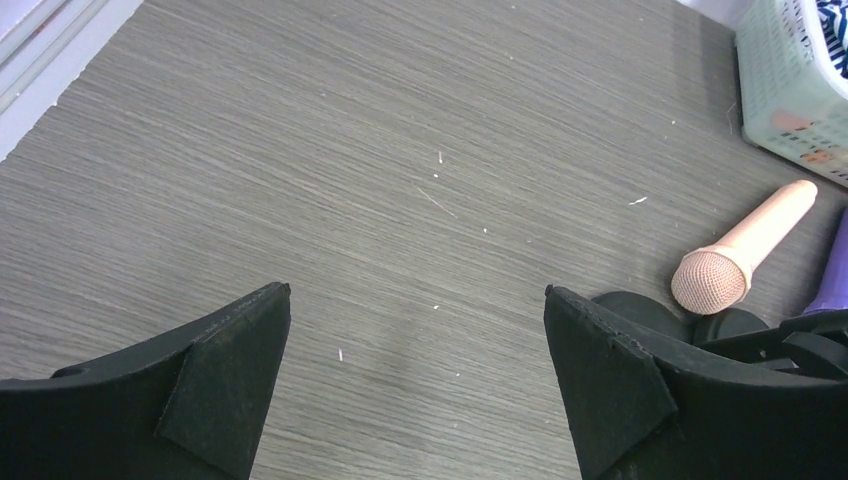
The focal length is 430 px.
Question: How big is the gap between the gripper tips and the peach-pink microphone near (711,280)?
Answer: approx 27.9 cm

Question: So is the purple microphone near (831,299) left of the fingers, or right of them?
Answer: I'd say right.

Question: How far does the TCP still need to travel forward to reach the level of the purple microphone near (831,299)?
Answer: Close to 11.4 cm.

